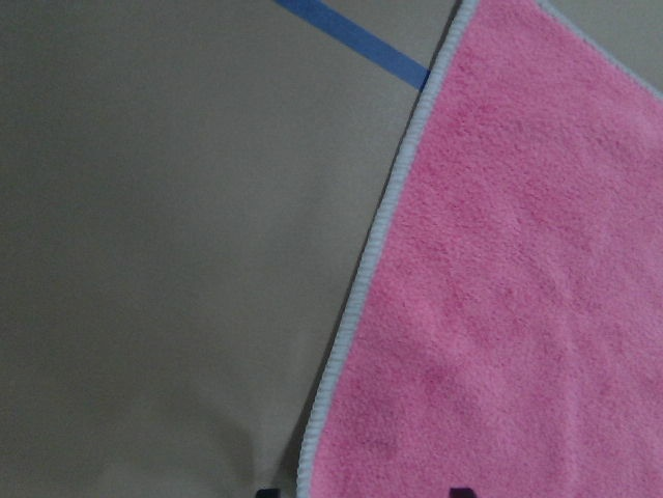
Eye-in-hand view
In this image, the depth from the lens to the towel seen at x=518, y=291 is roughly 202 mm.
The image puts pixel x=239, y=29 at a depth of 172 mm.
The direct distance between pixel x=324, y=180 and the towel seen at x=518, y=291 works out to 95 mm.
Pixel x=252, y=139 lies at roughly 172 mm from the camera.
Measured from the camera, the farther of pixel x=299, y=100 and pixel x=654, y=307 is pixel x=654, y=307.
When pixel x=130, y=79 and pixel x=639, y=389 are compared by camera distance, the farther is pixel x=639, y=389.
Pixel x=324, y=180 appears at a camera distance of 180 mm.
